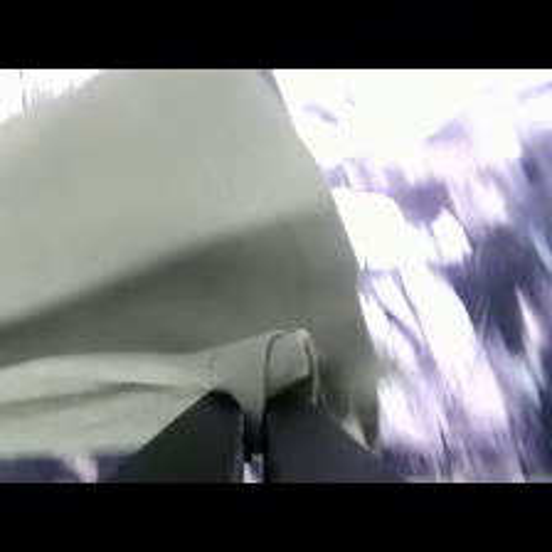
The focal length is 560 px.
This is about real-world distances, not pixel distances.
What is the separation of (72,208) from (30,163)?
1.11 inches

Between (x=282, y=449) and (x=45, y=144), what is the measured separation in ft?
0.618

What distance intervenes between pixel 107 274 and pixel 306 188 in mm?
92

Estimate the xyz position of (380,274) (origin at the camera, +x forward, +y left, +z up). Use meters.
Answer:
(0.223, -0.055, 0.012)

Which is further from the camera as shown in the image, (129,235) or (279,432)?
(129,235)

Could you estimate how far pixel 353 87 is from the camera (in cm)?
20.1

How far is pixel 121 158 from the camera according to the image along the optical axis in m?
0.237

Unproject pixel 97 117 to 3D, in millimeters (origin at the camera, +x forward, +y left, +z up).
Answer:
(236, 60, 79)

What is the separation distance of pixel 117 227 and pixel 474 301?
0.147 metres

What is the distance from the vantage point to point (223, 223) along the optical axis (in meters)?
0.229

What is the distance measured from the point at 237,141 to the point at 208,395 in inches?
4.67

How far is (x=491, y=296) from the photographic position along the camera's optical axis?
0.212 meters

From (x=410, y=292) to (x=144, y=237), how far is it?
0.111 m

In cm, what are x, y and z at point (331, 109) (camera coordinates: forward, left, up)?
(20.6, -3.3, 7.2)

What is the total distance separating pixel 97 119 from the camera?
23.7cm

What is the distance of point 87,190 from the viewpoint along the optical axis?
244mm

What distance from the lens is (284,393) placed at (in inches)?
5.58

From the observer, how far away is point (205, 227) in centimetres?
23.1

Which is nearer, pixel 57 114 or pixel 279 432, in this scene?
pixel 279 432

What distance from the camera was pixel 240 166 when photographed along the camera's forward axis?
0.224m

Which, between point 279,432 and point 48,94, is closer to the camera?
point 279,432
